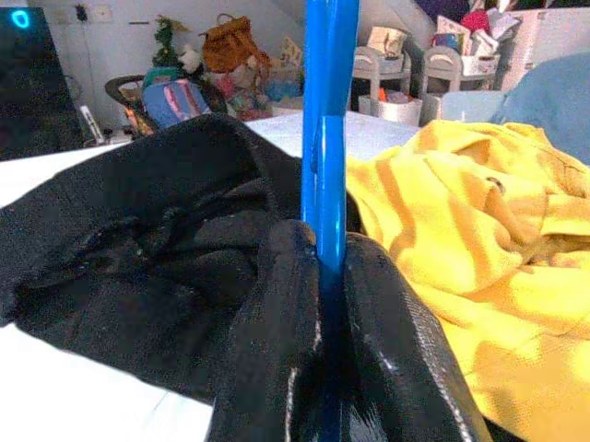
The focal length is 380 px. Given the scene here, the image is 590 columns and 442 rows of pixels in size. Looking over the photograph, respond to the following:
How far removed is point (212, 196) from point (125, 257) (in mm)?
60

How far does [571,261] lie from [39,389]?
0.296 meters

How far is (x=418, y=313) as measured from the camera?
65 millimetres

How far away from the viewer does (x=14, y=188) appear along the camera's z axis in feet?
1.635

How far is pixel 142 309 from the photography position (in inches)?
7.94

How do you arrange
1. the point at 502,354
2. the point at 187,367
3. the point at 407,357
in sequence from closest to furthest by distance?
the point at 407,357, the point at 502,354, the point at 187,367

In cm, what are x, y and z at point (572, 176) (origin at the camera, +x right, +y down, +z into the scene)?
(19.8, -3.2, 26.6)

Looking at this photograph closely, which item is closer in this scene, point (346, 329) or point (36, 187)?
point (346, 329)

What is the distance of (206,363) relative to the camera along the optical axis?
18.8cm

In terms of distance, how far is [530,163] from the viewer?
0.238 meters

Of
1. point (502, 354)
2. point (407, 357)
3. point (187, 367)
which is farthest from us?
point (187, 367)

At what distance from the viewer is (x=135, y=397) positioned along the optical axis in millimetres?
200

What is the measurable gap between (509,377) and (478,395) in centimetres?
1.5

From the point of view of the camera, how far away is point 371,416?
2.43 inches

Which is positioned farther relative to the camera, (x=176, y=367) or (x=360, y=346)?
(x=176, y=367)

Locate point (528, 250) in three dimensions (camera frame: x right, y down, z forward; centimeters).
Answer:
(12.2, 1.5, 19.6)

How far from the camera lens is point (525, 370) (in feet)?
0.444

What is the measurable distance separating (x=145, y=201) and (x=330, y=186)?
0.534 ft

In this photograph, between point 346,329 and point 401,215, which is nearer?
point 346,329

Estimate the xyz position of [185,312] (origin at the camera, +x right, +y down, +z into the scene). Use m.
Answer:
(-0.060, 0.050, 0.202)

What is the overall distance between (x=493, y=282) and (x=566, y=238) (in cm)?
8.4

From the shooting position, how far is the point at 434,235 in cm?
17.4

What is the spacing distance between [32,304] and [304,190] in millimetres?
198
